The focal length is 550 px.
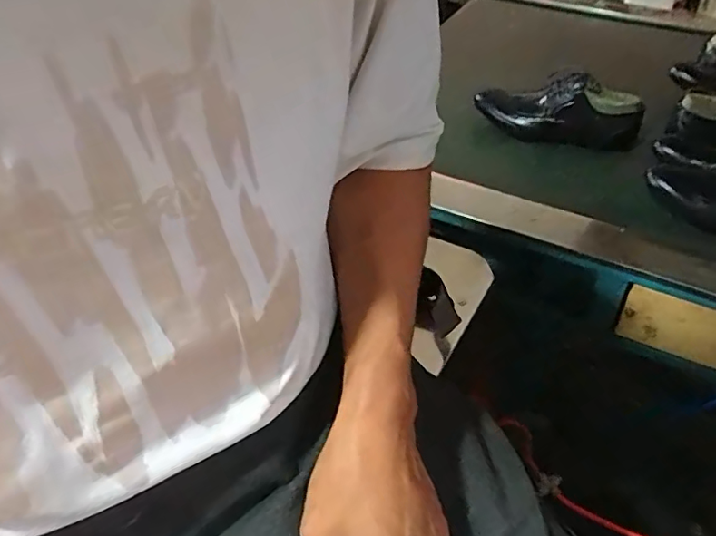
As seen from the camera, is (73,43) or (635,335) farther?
(635,335)

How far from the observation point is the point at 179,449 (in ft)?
0.98

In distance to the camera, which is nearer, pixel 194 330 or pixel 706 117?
pixel 194 330

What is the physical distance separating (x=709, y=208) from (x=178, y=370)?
755 mm

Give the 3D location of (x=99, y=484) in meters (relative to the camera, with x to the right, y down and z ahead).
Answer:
(-0.125, 0.106, 0.277)

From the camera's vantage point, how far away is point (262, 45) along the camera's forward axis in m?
0.24

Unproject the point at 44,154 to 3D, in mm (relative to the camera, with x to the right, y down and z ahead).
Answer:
(-107, -39, 203)

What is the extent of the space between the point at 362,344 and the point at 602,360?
62.4cm

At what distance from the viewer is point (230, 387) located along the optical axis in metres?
0.31

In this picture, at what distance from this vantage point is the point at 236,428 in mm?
316

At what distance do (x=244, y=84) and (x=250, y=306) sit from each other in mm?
109

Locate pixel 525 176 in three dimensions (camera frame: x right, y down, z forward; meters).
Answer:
(0.288, -0.156, 0.917)

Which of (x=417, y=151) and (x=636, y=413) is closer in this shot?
(x=417, y=151)

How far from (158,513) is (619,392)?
2.422 ft

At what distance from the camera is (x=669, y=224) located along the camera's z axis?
2.522 ft

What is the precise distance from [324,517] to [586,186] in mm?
724

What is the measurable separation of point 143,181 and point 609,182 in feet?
2.57

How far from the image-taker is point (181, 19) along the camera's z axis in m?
0.22

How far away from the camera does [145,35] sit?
0.703 feet

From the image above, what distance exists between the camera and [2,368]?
0.24 m

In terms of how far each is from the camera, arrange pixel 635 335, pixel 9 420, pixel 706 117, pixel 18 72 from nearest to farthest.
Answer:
pixel 18 72 → pixel 9 420 → pixel 635 335 → pixel 706 117

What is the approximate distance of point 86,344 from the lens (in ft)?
0.83

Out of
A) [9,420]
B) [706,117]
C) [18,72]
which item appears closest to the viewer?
[18,72]
